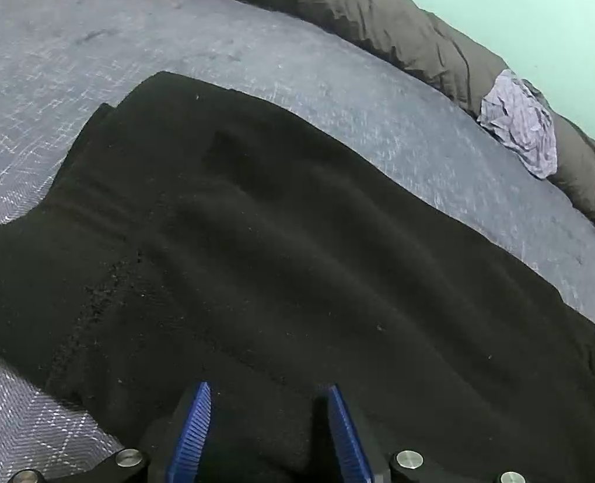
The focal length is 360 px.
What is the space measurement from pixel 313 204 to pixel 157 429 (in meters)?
0.137

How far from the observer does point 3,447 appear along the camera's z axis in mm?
75

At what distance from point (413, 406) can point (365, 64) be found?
0.603 metres

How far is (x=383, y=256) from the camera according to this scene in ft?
0.605

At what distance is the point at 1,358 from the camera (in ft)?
0.307

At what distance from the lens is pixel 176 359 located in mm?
111

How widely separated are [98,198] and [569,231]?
2.677 feet

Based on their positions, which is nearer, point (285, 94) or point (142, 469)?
point (142, 469)

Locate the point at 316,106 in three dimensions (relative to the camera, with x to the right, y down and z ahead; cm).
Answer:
(2.1, -14.1, 35.5)

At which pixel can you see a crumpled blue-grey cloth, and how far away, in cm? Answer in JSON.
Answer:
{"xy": [521, 124], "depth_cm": 72.4}

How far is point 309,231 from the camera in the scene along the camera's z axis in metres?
0.174

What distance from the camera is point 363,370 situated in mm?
139

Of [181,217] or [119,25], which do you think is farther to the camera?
[119,25]

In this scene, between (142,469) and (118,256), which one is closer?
(142,469)

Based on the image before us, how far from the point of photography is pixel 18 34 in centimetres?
25.2

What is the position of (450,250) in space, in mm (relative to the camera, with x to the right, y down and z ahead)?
(104, 4, 229)

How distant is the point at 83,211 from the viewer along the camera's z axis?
12.1cm
